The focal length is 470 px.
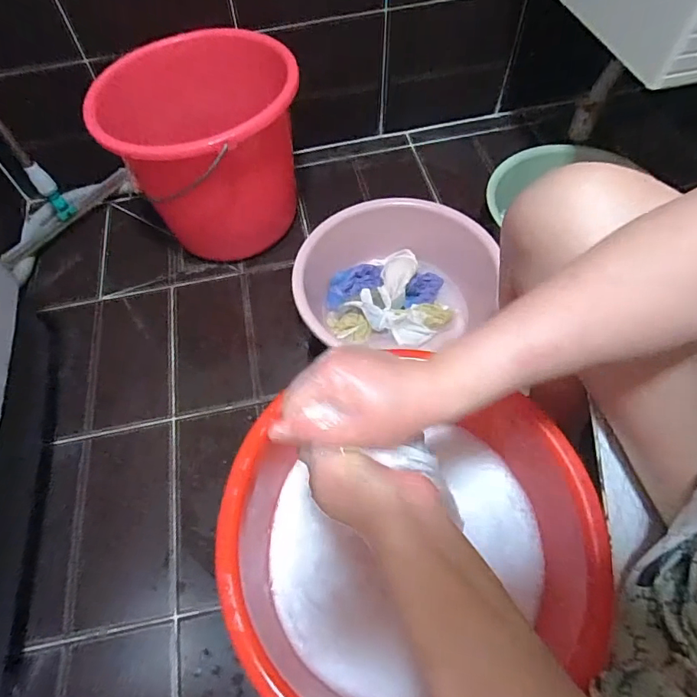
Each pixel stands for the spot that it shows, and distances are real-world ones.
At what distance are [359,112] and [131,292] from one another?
2.239ft

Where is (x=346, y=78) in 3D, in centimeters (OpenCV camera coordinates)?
(-0.7, -61.2, 103.5)

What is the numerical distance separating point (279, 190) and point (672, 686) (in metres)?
0.873

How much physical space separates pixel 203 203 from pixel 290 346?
0.309 meters

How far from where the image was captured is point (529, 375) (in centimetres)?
32.1

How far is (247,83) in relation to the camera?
0.962 meters

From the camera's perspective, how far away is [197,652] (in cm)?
64.2

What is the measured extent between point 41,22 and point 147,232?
438 mm

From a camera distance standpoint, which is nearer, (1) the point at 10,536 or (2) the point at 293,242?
(1) the point at 10,536

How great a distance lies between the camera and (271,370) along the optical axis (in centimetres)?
86.5

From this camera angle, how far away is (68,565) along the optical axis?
70.6 centimetres

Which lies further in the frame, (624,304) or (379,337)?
(379,337)

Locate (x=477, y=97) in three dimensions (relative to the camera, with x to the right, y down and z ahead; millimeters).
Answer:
(313, -617, 1141)

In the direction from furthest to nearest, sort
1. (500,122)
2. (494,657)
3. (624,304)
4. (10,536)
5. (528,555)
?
(500,122), (10,536), (528,555), (624,304), (494,657)

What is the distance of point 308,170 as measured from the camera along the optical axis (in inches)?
44.19

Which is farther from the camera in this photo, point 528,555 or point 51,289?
point 51,289

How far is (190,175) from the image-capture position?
0.754 m

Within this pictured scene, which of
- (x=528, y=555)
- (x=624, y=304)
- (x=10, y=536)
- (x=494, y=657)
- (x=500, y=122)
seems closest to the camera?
(x=494, y=657)

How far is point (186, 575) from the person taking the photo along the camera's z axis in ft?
2.247

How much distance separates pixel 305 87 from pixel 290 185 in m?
0.281

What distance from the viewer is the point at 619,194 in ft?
1.272

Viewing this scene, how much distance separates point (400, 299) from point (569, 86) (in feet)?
2.375

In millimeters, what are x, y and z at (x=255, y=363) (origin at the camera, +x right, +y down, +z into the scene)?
(-175, 27, 857)
